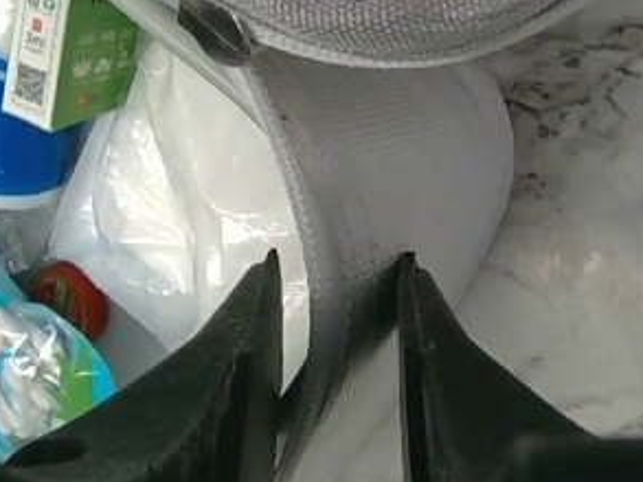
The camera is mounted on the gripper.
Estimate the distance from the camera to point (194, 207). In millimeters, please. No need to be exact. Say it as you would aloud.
two hundred thirteen millimetres

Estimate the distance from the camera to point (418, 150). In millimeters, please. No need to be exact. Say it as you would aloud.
one hundred sixty millimetres

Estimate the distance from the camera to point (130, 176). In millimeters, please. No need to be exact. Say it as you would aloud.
two hundred twenty-one millimetres

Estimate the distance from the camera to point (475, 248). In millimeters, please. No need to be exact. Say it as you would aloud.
one hundred eighty-three millimetres

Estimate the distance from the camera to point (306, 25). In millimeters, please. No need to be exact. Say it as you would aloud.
one hundred seventeen millimetres

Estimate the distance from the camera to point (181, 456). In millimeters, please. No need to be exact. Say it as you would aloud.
seventy-six millimetres

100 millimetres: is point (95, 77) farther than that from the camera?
yes

